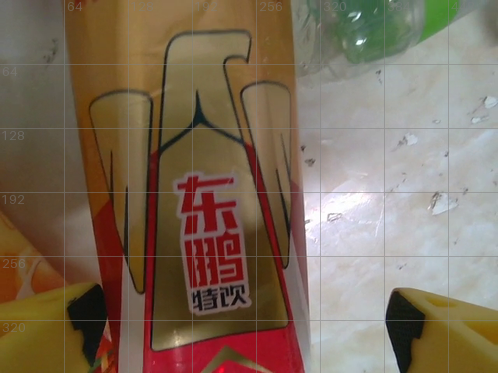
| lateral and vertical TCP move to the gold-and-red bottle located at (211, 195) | left by 0.01 meters and up by 0.04 meters |
